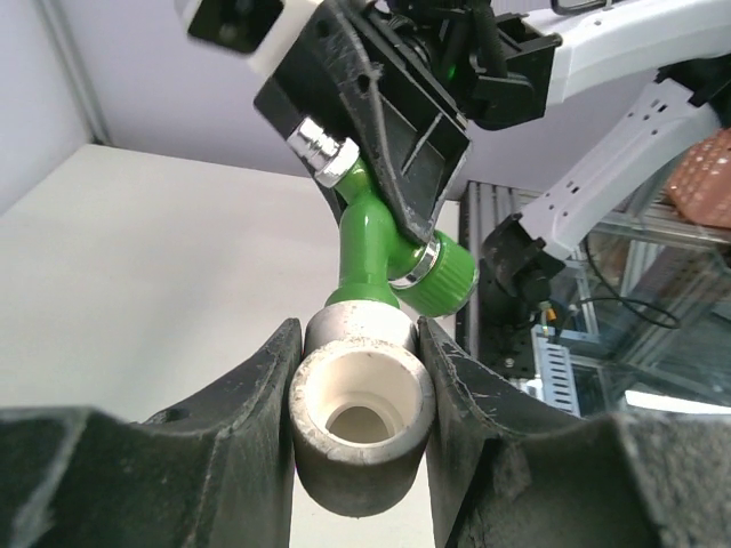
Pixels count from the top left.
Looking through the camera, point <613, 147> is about 45.4 cm away.
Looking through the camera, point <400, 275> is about 19.5 cm away.
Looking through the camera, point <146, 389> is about 50.1 cm away.
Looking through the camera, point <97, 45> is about 75.8 cm away.
